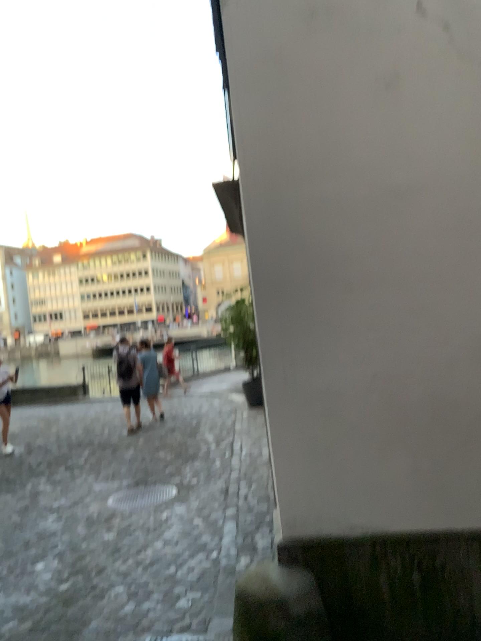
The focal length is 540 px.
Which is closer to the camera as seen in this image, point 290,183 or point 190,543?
point 290,183

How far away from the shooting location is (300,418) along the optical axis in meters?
2.41

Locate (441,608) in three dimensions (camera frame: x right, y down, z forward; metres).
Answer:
(0.87, 1.27, 2.31)

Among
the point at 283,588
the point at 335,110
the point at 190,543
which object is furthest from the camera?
the point at 190,543

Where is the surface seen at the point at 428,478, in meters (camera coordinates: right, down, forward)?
(0.82, 0.72, 2.34)

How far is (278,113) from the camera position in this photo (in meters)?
2.40

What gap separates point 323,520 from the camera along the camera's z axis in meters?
2.40

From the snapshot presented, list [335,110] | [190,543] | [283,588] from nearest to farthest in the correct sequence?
[283,588], [335,110], [190,543]

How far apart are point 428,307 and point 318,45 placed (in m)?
1.25

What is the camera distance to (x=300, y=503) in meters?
2.41

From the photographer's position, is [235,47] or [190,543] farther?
[190,543]

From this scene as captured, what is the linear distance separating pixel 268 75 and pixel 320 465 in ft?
5.78

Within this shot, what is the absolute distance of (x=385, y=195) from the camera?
2.33m

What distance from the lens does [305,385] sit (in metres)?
2.40

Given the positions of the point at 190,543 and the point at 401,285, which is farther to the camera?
the point at 190,543

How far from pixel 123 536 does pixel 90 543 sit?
10.5 inches

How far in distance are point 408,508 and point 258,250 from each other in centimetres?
132

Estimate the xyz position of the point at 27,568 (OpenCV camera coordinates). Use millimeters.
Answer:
(-1496, 1801, 3797)

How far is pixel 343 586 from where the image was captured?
7.77 ft

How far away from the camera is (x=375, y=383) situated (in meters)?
2.37

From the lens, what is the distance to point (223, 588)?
3.38m

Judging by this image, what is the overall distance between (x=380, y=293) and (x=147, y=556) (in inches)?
110

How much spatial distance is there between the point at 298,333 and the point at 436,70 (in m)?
1.27
